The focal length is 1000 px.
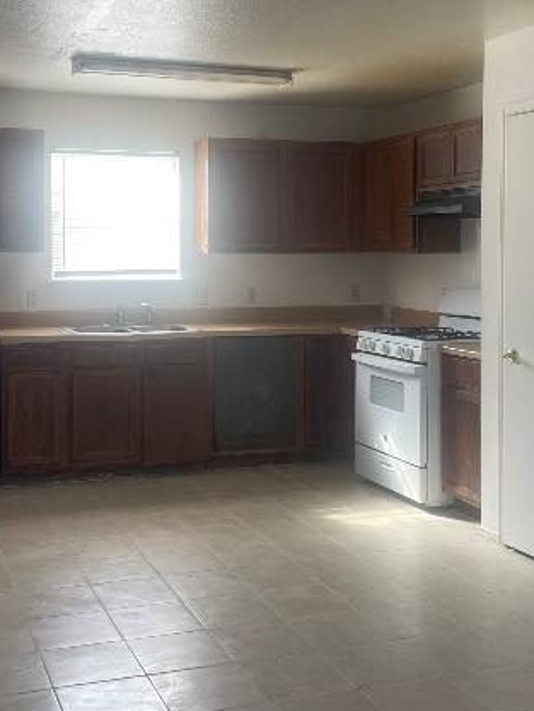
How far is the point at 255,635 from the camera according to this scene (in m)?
3.68

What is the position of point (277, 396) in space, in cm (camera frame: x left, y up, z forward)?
(-6, -25, 633)

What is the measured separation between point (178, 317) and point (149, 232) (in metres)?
0.60

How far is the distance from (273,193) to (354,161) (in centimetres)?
61

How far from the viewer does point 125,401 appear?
233 inches

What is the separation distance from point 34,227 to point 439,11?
2.96m

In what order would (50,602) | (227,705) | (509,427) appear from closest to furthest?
(227,705)
(50,602)
(509,427)

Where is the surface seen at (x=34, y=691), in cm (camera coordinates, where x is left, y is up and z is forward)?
(73, -105, 319)

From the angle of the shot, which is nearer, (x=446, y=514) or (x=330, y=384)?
(x=446, y=514)

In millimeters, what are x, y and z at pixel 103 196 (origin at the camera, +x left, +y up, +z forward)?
(1067, 1034, 6392)

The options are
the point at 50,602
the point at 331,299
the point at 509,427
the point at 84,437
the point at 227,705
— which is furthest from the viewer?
the point at 331,299

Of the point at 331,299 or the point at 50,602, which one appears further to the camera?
the point at 331,299

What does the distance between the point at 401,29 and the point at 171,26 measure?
3.37 ft

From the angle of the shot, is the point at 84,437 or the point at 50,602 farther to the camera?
the point at 84,437

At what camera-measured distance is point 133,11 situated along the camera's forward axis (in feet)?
13.0

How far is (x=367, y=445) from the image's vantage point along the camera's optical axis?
5.95 m

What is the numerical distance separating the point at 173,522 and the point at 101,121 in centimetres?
269

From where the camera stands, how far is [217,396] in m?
6.19

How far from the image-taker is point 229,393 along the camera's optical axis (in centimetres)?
622

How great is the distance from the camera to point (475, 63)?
205 inches

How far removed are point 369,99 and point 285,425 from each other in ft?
7.25

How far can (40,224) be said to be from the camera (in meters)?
6.01

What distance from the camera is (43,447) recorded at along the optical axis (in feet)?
18.9
